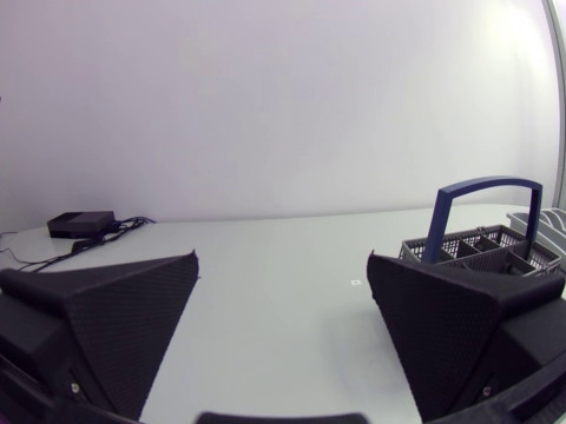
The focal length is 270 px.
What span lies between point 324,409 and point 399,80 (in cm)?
85.1

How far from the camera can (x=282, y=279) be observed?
48.8 cm

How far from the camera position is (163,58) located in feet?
2.154

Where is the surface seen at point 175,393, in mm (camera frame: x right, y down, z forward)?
(-122, 213, 238)

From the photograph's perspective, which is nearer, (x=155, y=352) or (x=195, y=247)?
(x=155, y=352)

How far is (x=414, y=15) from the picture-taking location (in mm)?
636

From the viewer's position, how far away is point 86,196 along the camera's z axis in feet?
2.540

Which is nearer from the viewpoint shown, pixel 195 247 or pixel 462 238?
pixel 462 238

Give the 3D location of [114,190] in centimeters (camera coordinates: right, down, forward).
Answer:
(-56.6, -6.4, 77.4)

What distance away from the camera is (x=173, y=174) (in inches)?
30.36

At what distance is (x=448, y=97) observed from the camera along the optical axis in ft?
2.391

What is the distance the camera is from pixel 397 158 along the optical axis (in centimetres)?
78.9

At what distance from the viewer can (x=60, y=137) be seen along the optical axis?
2.298ft

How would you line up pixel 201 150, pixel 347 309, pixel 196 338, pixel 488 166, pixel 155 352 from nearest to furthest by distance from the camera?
pixel 155 352 → pixel 196 338 → pixel 347 309 → pixel 201 150 → pixel 488 166

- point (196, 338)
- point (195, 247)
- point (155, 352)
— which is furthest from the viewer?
point (195, 247)

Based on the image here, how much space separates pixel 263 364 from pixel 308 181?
587 mm

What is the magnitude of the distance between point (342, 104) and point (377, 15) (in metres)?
0.337

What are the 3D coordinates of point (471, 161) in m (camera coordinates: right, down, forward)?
(0.700, -0.172, 0.803)

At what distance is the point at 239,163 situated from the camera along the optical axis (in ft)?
2.534

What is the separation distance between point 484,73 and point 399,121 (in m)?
0.466

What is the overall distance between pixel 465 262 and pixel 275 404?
0.276 m

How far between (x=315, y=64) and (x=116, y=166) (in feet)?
2.331

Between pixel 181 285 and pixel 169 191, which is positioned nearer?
pixel 181 285
